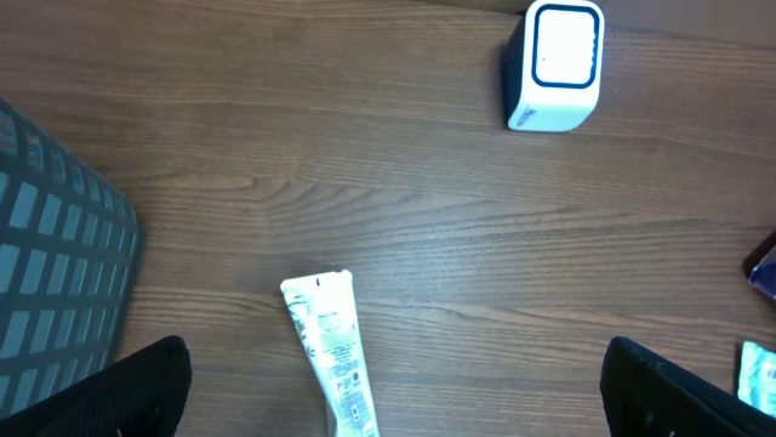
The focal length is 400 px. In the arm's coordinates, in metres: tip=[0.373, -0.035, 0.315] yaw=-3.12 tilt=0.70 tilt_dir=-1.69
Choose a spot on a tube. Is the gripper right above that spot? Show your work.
Tube: at (319, 293)
Where the gripper would land: (350, 325)
Gap right in the image ≈ -0.031 m
Gap up in the image ≈ 0.031 m
Image right, in the arm's axes = (cos(yaw), sin(yaw)) = (cos(-3.12), sin(-3.12)) = (-1.000, -0.022)
Image up, in the arm's axes = (-sin(yaw), cos(yaw)) = (0.022, -1.000)
Move = gap right * image right + gap up * image up = -0.031 * (-1.000, -0.022) + 0.031 * (0.022, -1.000) = (0.032, -0.030) m
Goal = tip + move = (0.373, -0.035) + (0.032, -0.030) = (0.405, -0.065) m
Length of the move = sqrt(0.032^2 + (-0.030)^2) = 0.044 m
Lined up (within 0.02 m)? 0.044 >= 0.02, so no
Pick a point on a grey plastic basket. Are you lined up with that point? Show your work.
Grey plastic basket: at (70, 231)
Where the gripper would land: (350, 325)
Gap right in the image ≈ -0.197 m
Gap up in the image ≈ 0.062 m
Image right, in the arm's axes = (cos(yaw), sin(yaw)) = (cos(-3.12), sin(-3.12)) = (-1.000, -0.022)
Image up, in the arm's axes = (-sin(yaw), cos(yaw)) = (0.022, -1.000)
Move = gap right * image right + gap up * image up = -0.197 * (-1.000, -0.022) + 0.062 * (0.022, -1.000) = (0.198, -0.058) m
Goal = tip + move = (0.373, -0.035) + (0.198, -0.058) = (0.571, -0.093) m
Length of the move = sqrt(0.198^2 + (-0.058)^2) = 0.206 m
Lined up (within 0.02 m)? 0.206 >= 0.02, so no
